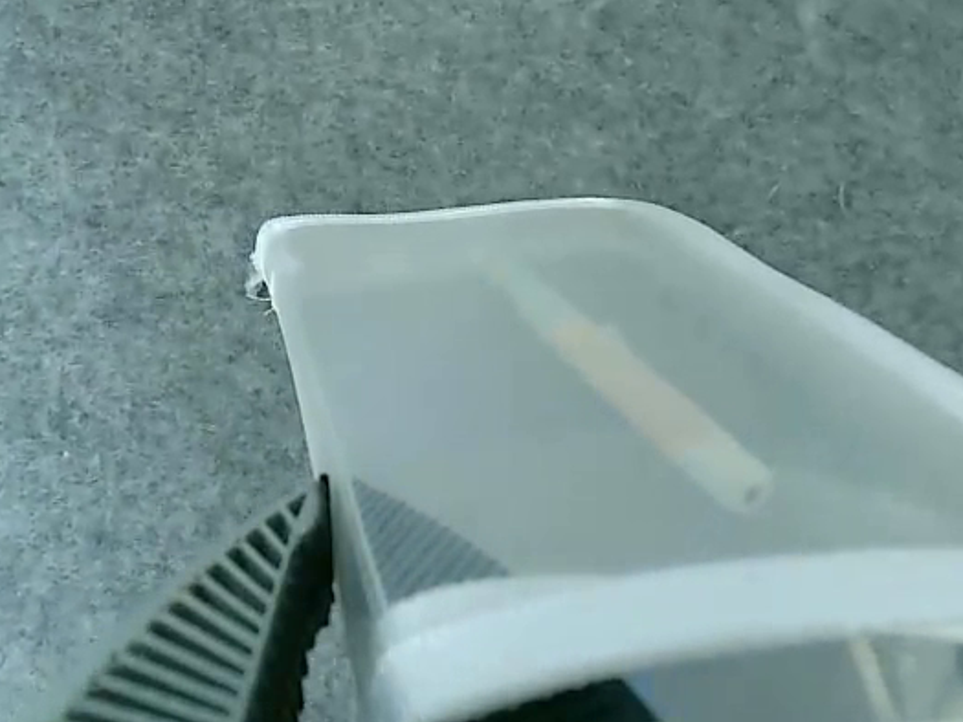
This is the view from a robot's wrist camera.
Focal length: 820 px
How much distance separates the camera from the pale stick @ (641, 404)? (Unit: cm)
Around 19.1 centimetres.
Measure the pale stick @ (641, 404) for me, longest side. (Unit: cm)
That's around 7.9 centimetres.
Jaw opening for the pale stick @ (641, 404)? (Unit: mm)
The pale stick @ (641, 404): about 13 millimetres.
